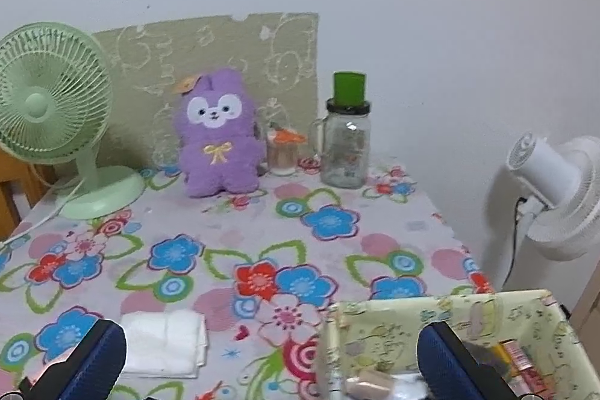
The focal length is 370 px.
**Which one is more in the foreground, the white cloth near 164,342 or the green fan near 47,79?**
the white cloth

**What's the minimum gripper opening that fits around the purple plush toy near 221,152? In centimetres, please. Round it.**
12 cm

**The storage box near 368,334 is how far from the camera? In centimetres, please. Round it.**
26 cm

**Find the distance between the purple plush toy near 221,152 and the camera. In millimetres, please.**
573 mm

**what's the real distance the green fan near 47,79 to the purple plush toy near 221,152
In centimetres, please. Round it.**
29 cm

